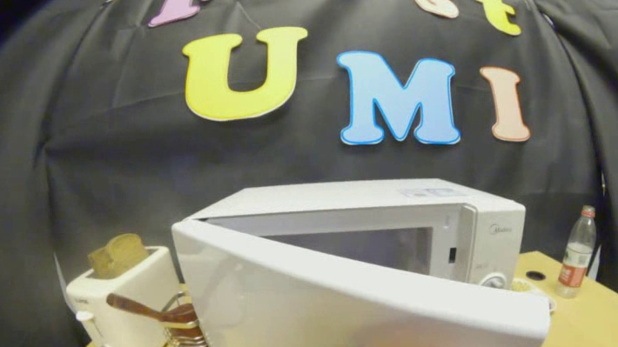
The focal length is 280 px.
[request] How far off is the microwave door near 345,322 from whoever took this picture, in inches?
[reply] The camera is 5.3 in from the microwave door near 345,322.
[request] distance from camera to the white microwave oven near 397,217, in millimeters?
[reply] 309 mm, roughly.
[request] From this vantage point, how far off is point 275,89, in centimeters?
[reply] It's roughly 72.8 cm from the lens.
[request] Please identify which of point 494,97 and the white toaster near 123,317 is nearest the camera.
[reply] The white toaster near 123,317 is closest.
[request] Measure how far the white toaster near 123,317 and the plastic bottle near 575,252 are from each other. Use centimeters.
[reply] Around 89.2 cm, point to point.
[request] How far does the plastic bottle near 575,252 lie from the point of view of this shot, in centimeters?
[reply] 37.2 cm or so.
